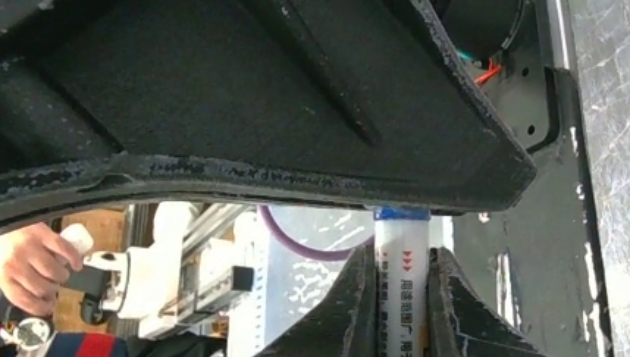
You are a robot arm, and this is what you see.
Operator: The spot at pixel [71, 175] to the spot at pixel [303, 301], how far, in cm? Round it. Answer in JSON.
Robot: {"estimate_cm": 56}
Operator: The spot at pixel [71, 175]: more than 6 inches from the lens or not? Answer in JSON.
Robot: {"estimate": false}
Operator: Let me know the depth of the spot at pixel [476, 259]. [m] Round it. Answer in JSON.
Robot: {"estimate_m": 0.40}
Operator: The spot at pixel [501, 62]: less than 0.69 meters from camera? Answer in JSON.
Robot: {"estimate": true}
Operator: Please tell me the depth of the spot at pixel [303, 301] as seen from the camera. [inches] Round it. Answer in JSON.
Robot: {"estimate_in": 25}
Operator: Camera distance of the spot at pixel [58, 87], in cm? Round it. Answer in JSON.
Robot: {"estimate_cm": 9}
